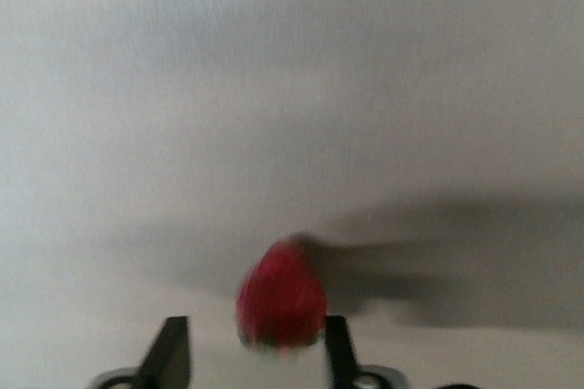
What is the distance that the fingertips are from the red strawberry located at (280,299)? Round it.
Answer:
2 centimetres
